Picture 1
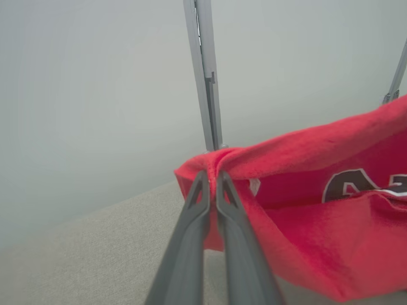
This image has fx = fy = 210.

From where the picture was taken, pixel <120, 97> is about 22.7 inches away.
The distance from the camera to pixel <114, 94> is 22.4 inches.
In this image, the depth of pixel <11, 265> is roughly 13.0 inches.
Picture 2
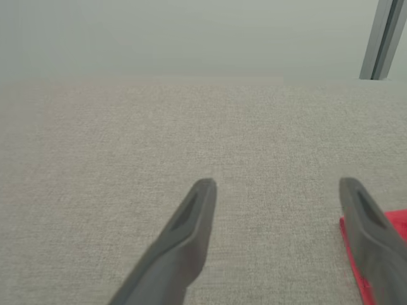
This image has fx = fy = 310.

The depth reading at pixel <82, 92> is 15.1 inches.
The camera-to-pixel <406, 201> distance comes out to 7.7 inches.
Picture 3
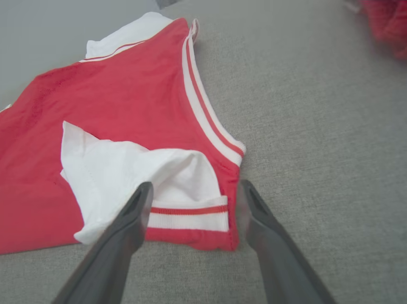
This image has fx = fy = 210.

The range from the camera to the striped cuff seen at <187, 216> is 4.8 inches.
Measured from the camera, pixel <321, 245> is 4.3 inches away.
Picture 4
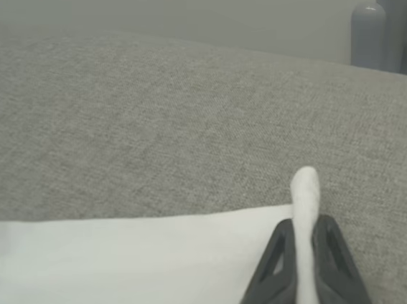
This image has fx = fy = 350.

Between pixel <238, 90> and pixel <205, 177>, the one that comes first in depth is pixel <205, 177>.
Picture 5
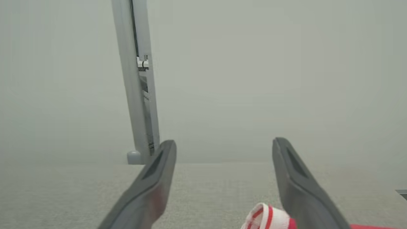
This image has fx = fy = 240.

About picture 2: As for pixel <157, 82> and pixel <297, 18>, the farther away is pixel <297, 18>.
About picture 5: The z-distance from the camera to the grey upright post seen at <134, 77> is 24.6 inches.
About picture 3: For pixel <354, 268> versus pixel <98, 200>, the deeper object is pixel <98, 200>.
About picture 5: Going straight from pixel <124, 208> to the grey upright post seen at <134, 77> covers 23.0 inches.
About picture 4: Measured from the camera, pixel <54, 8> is 27.4 inches away.
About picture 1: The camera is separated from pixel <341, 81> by 33.7 inches.
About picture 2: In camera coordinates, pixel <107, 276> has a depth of 7.3 inches.
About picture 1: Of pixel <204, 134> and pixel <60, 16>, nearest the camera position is pixel <60, 16>.
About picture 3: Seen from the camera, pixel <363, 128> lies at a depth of 5.1 inches.
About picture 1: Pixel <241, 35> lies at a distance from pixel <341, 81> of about 20.9 inches.
